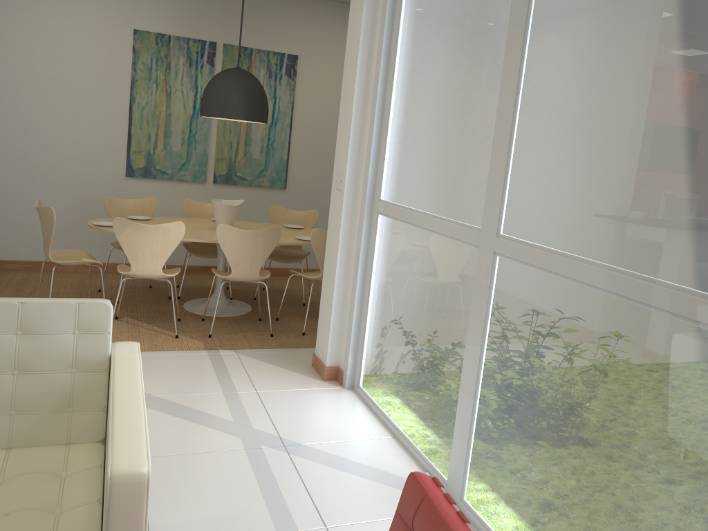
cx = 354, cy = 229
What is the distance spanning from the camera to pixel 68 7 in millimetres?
5989

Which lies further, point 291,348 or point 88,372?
point 291,348

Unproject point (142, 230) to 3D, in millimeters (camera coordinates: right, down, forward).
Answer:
(-1543, 9, 4471)

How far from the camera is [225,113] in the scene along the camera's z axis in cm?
512

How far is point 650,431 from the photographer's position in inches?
72.8

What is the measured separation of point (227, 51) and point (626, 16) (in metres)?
5.21

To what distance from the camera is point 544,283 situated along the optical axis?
7.66ft

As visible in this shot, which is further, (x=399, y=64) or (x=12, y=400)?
(x=399, y=64)

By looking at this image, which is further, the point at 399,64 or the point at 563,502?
the point at 399,64

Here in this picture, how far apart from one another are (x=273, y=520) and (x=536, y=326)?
1355 millimetres

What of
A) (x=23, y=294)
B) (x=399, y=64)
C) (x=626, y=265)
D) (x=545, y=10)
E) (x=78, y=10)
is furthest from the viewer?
(x=78, y=10)

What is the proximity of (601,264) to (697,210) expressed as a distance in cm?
39

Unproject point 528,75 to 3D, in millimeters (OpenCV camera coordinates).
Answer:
(711, -626, 2492)

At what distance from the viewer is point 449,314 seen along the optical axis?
2974 mm

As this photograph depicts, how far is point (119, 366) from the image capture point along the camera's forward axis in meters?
2.10

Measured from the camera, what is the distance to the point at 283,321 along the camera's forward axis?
213 inches

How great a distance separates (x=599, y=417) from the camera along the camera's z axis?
2.04m

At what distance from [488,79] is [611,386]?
1435mm

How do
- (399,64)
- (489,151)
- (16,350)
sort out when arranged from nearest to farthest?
1. (16,350)
2. (489,151)
3. (399,64)

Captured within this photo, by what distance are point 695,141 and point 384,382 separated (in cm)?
235

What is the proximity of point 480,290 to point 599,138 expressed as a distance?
2.91 ft

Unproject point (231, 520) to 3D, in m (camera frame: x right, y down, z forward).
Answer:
(-0.51, 1.20, 2.53)

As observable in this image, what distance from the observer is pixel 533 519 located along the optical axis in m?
2.33
